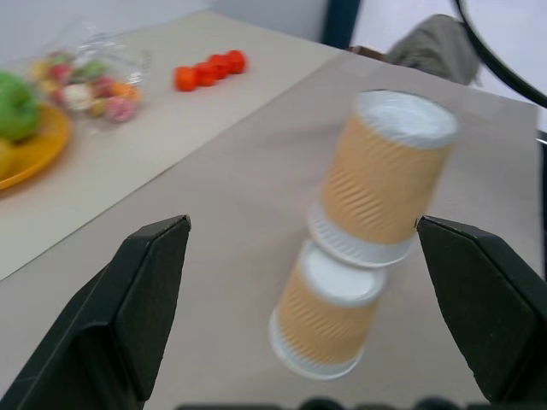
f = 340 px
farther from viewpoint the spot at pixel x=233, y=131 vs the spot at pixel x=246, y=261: spot at pixel x=233, y=131
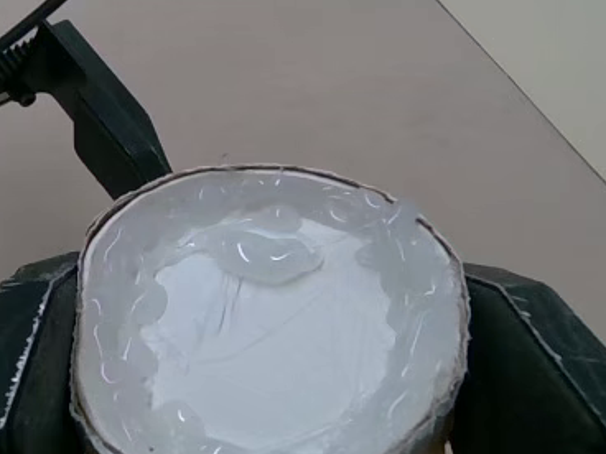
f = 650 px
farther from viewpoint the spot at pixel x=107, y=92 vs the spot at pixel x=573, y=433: spot at pixel x=107, y=92
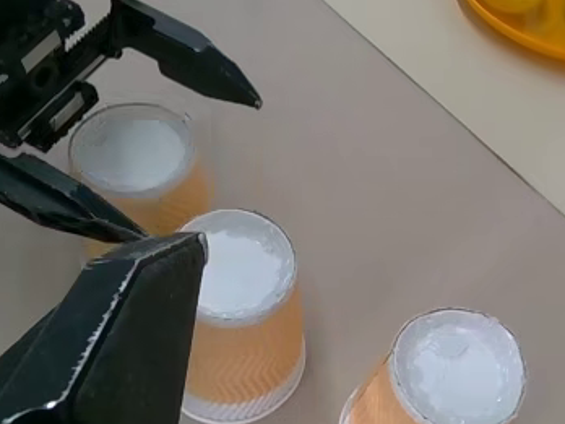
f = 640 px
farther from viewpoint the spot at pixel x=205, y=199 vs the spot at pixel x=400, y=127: spot at pixel x=400, y=127
